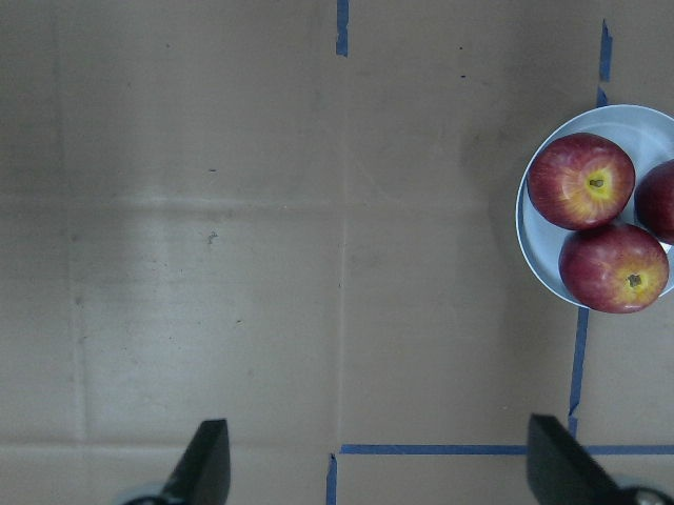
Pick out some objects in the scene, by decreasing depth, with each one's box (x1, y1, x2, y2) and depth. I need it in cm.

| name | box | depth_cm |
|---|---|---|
| white bowl | [516, 105, 674, 307] | 44.1 |
| red apple | [559, 223, 669, 314] | 39.9 |
| red apple | [527, 133, 635, 230] | 38.5 |

